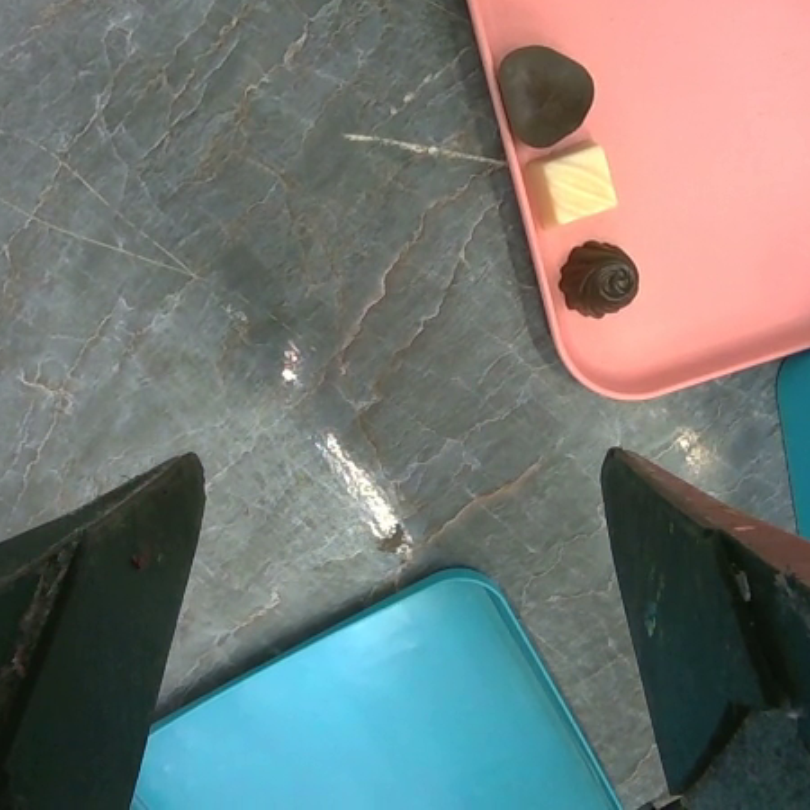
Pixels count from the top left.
(1) With pixel columns counted from the left edge, is the dark ridged swirl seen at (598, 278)'s column minus the centre column negative or positive?
Solution: positive
(2) If horizontal pixel positions are counted from the image's left edge, is the dark ridged swirl's value smaller or larger than the gripper's?
Solution: larger
(3) Someone directly behind the camera, looking where it looks, wants to face the smooth pink tray seen at (782, 116). Should they turn left or right?
Solution: right
